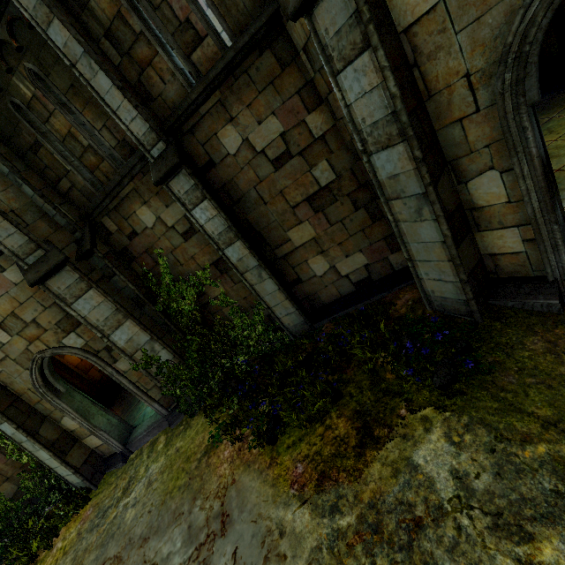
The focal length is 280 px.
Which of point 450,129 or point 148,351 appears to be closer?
point 450,129

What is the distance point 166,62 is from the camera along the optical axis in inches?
219

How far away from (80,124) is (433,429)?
920 cm

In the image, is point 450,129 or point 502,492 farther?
point 450,129

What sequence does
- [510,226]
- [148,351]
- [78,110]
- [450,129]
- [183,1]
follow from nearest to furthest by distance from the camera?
[450,129]
[510,226]
[183,1]
[78,110]
[148,351]

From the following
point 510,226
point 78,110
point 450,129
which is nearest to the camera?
point 450,129

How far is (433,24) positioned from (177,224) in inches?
244

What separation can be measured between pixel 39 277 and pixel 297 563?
775 centimetres

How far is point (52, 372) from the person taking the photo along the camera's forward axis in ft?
26.6

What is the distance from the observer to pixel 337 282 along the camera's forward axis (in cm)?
722

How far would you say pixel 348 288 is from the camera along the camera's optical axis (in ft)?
23.7

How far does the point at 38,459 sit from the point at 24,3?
11116 millimetres

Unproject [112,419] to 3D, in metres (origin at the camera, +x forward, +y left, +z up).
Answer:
(9.02, 5.42, -4.38)

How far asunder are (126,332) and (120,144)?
184 inches

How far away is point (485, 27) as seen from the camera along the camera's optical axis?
3.07m

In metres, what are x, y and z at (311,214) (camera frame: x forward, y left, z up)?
(6.50, -0.66, 1.57)

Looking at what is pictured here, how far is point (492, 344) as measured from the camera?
14.4 ft

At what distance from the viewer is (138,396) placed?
27.4 ft

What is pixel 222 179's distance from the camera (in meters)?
6.51

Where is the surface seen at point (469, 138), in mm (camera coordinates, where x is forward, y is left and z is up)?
(3824, -2528, 1954)

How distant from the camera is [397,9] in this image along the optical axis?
135 inches

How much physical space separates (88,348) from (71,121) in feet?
18.6

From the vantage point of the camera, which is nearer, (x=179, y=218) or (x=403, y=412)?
(x=403, y=412)
